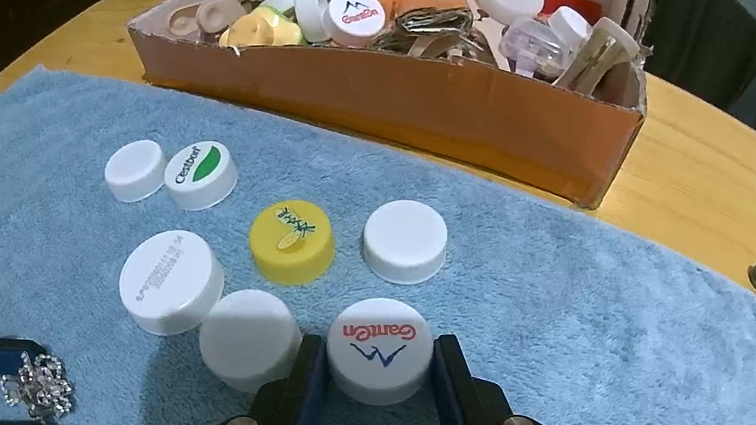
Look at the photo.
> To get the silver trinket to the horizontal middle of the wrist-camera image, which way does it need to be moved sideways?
right
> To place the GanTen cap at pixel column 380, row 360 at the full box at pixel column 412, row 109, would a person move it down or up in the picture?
up
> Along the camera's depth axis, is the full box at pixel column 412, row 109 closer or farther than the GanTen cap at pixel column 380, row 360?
farther
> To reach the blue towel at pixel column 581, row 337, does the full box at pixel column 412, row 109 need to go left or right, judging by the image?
right
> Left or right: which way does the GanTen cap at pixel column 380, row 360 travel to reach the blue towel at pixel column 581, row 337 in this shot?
right
